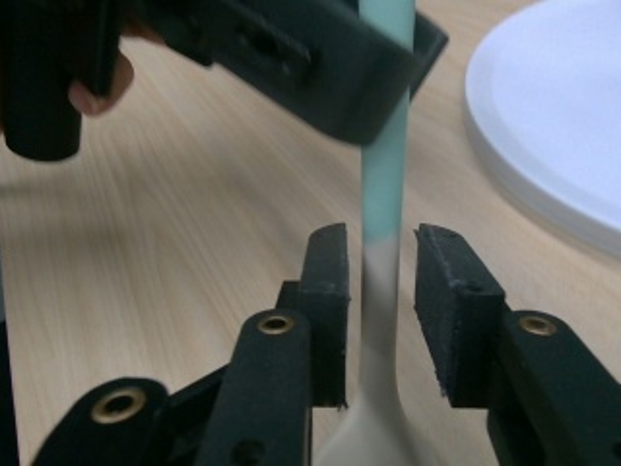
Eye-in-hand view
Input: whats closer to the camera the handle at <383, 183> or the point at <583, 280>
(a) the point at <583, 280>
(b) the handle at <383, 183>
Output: b
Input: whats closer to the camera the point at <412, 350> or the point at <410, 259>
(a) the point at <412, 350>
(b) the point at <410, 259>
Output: a
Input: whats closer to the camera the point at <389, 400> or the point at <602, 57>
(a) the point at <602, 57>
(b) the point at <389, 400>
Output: b
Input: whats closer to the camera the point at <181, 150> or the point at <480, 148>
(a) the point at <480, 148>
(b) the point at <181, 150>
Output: a
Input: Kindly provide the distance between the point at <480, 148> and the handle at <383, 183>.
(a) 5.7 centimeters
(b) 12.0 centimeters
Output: b
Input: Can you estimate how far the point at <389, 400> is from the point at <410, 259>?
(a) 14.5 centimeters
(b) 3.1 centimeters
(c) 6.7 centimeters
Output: c
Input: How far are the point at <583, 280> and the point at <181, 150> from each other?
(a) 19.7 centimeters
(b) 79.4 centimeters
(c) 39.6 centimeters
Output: a
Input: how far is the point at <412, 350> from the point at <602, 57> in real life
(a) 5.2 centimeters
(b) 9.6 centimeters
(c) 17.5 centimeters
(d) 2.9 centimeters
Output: c
